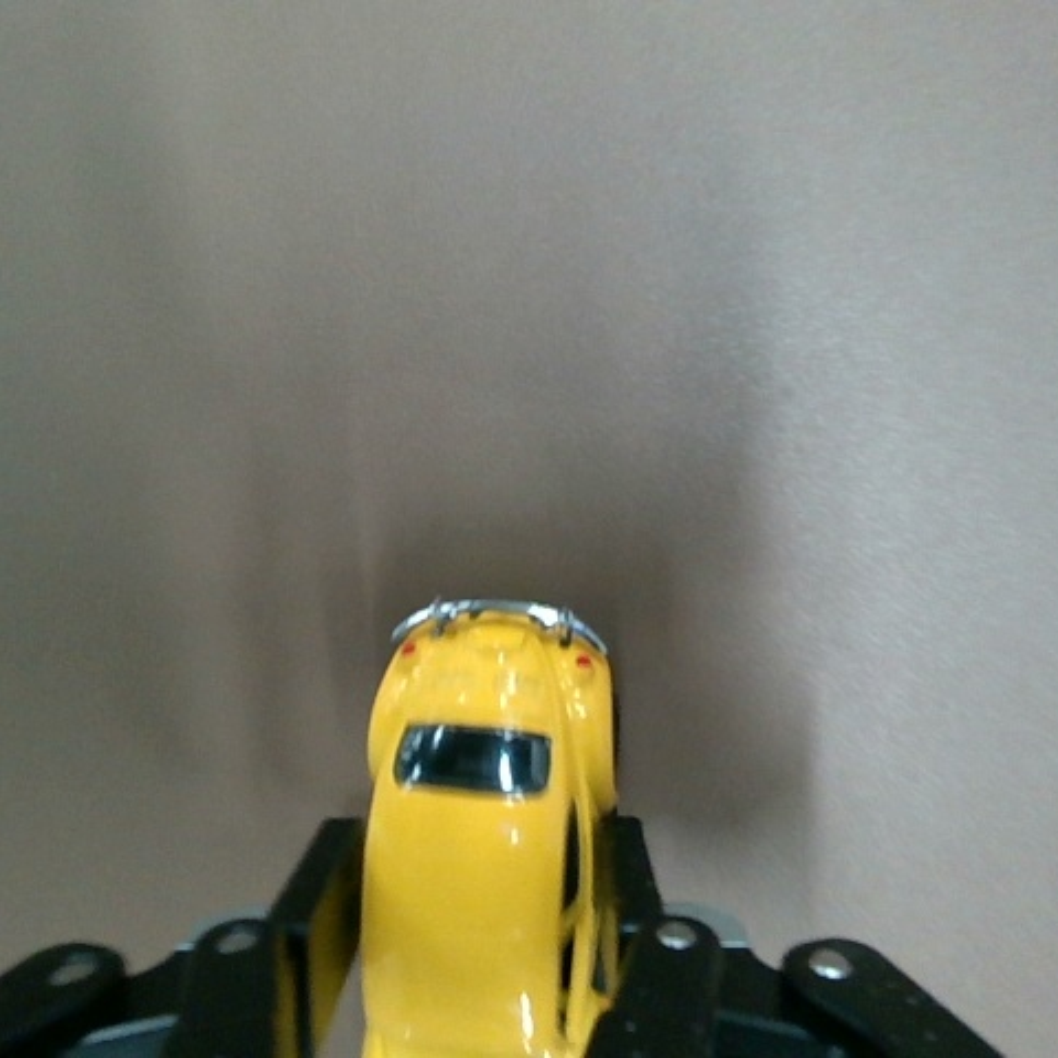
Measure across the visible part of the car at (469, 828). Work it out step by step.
Real span ≈ 3.9 cm
Edge pixels: (366, 828), (598, 828)
Span in pixels = 598 − 366 = 232 px
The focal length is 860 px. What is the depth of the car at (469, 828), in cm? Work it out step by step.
Depth = focal length × real span / span in pixels = 860 × 3.9 / 232 = 14.5 cm
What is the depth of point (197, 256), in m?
0.17
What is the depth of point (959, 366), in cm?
15.4
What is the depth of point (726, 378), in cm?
16.0
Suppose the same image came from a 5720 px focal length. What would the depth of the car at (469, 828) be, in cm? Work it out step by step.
Depth = focal length × real span / span in pixels = 5720 × 3.9 / 232 = 96.2 cm
